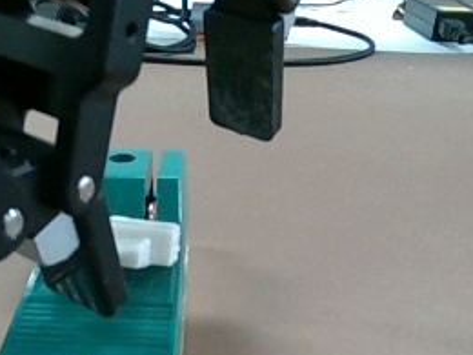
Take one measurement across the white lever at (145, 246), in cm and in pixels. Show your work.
Physical size ≈ 1.3 cm
Edge pixels: (145, 221), (145, 266)
Apparent size = 266 - 221 = 45 px
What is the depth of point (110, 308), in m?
0.172
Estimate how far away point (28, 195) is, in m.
0.134
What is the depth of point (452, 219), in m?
0.312
